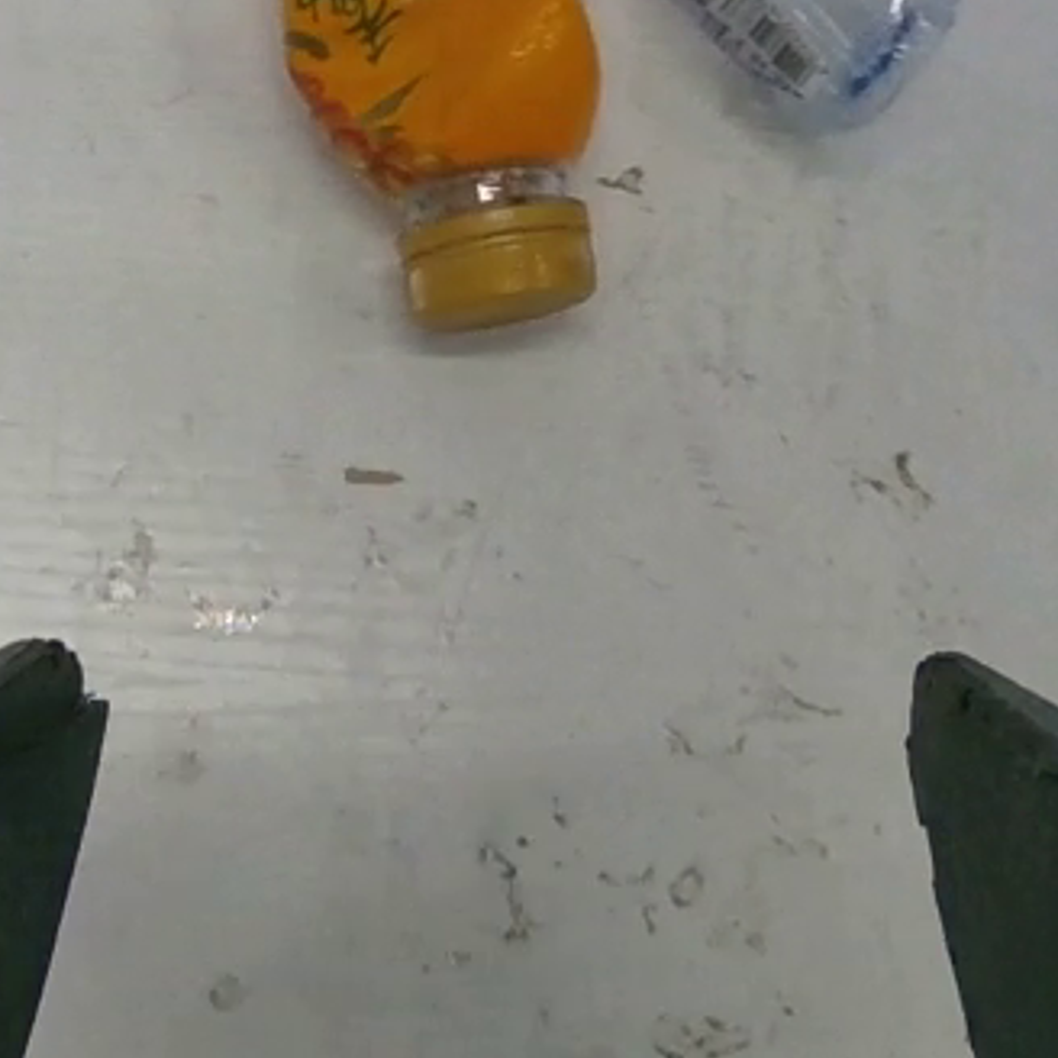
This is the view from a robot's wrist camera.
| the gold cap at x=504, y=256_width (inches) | 1.0 |
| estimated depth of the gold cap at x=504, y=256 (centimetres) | 27.8 |
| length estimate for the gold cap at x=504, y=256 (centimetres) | 3.8 |
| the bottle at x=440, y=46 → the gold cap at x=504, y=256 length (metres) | 0.042 |
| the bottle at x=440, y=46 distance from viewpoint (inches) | 10.7 |
